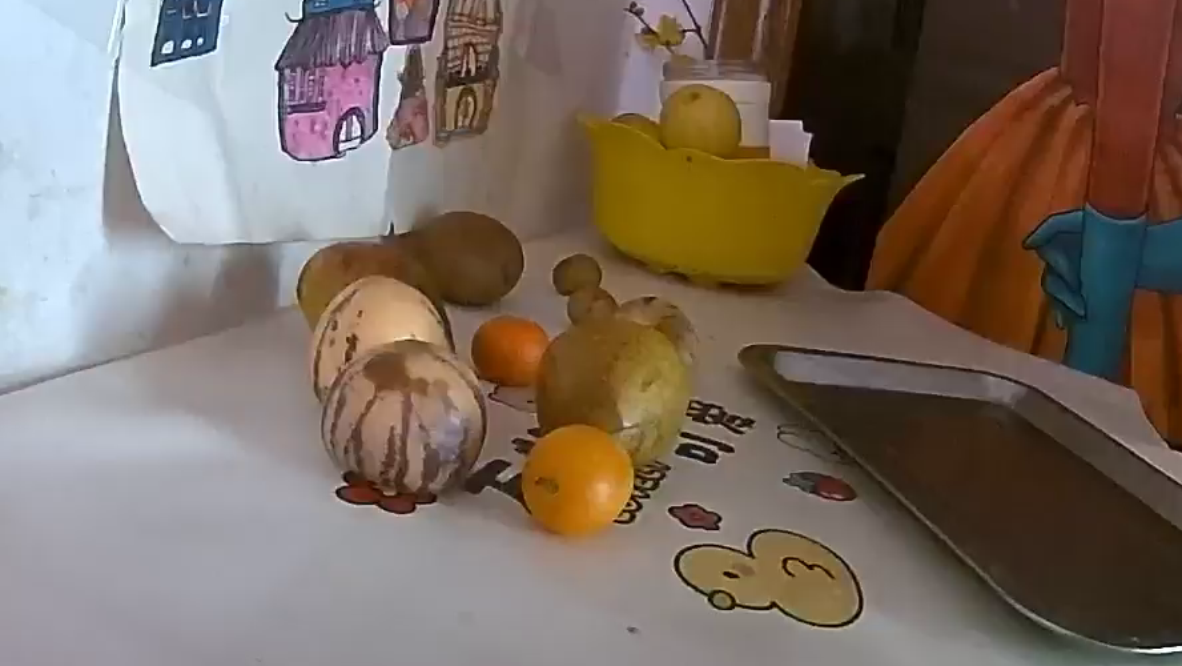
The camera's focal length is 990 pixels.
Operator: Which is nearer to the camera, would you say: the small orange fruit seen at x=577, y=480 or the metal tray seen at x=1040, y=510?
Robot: the small orange fruit
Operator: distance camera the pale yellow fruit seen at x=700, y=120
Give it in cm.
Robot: 60.9 centimetres
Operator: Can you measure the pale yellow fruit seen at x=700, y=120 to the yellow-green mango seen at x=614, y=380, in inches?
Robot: 14.2 inches
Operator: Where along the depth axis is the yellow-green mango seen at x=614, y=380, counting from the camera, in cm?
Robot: 32.3 centimetres
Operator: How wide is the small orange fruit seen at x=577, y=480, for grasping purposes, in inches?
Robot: 1.3 inches
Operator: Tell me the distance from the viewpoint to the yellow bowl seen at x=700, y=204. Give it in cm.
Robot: 64.4 centimetres
